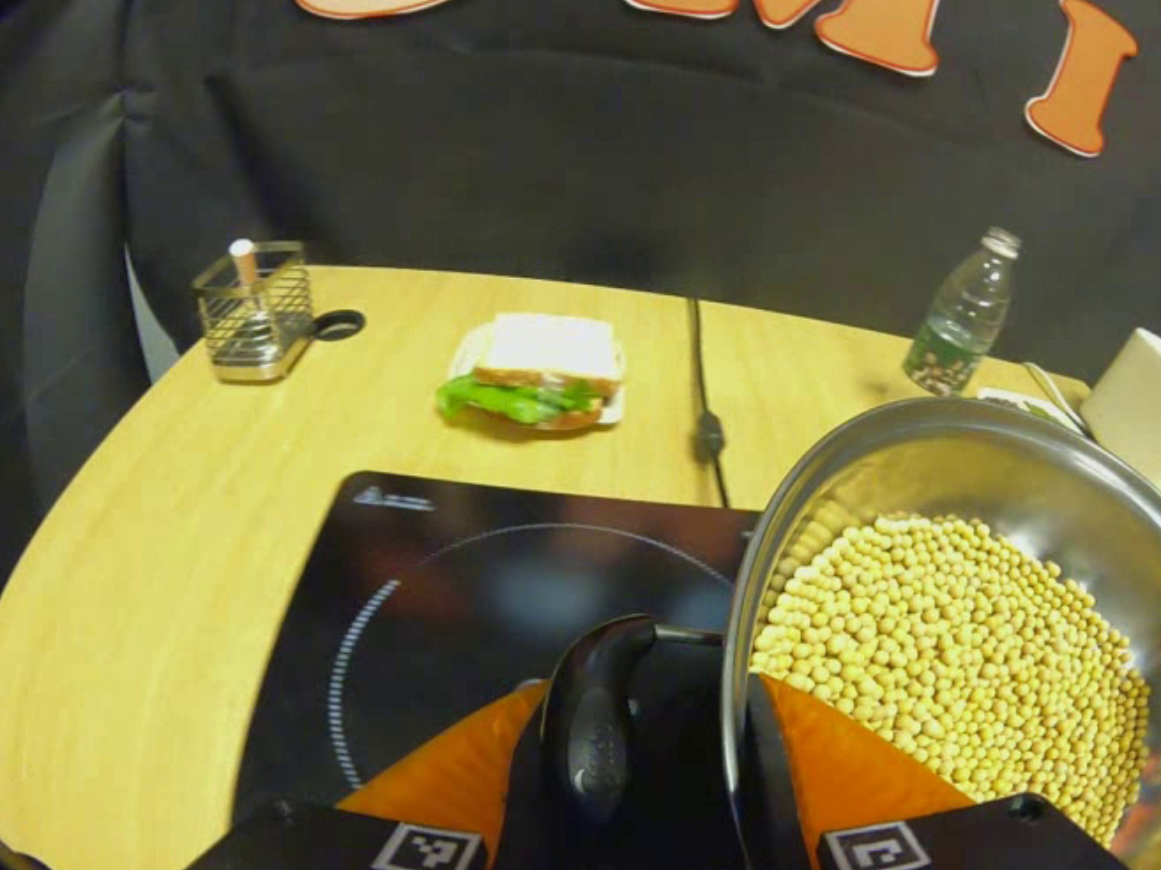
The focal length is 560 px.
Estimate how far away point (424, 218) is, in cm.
60.8
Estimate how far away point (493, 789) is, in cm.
8.4
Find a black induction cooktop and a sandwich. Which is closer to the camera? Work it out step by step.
Black induction cooktop: at (465, 573), depth ≈ 25.0 cm
Sandwich: at (545, 373), depth ≈ 38.8 cm
Comparison: 25.0 < 38.8
Closer: black induction cooktop
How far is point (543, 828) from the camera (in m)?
0.073
